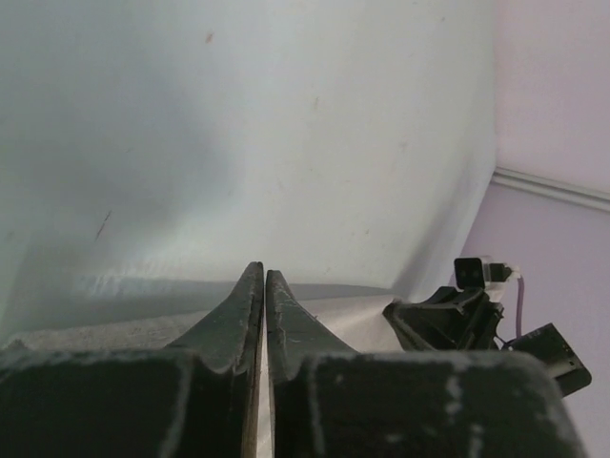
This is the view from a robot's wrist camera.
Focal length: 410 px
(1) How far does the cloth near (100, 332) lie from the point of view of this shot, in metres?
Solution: Roughly 0.122 m.
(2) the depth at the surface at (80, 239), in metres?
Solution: It's about 0.109 m away.
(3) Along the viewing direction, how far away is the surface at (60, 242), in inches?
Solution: I'd say 4.1 in.
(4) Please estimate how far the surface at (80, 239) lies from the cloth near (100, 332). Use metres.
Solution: That's roughly 0.032 m.
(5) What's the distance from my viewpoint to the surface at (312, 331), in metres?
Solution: It's about 0.088 m away.
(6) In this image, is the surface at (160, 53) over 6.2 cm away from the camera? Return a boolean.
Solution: True
